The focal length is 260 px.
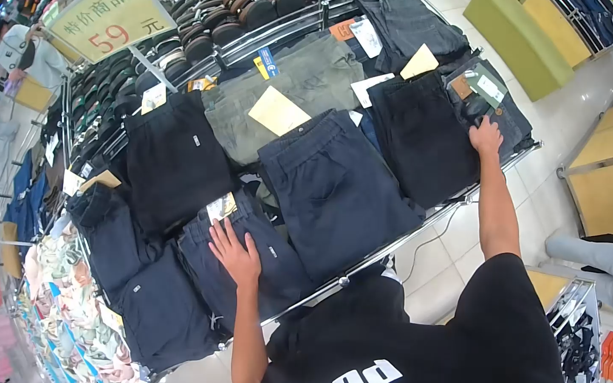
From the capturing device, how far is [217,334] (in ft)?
1.89

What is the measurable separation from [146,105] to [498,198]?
0.85 meters

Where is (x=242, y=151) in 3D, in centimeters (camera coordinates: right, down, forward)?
(-16.1, -10.0, 62.9)

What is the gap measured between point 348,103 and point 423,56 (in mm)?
243

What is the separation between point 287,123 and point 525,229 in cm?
168.8

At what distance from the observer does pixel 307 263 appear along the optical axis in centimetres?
59.7

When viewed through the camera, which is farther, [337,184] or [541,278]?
[541,278]

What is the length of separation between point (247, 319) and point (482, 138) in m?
0.66

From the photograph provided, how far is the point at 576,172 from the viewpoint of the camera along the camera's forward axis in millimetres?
1140

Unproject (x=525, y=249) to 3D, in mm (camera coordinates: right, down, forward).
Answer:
(1477, 369, 1266)

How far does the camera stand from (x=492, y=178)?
419mm

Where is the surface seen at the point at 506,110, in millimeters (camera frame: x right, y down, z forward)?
(586, -266, 586)

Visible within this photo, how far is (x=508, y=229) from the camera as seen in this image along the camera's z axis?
12.79 inches

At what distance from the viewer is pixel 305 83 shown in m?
0.61

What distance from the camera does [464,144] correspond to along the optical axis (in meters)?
0.60

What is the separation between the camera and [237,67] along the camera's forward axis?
76.7 cm

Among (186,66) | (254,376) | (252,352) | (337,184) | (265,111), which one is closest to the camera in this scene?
(254,376)

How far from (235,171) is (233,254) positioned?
24.9cm

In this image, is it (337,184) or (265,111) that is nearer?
(265,111)

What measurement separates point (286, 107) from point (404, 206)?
35.9cm

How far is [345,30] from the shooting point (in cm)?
67.0

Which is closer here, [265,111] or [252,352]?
[252,352]

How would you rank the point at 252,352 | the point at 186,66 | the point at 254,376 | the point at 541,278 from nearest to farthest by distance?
the point at 254,376 → the point at 252,352 → the point at 186,66 → the point at 541,278
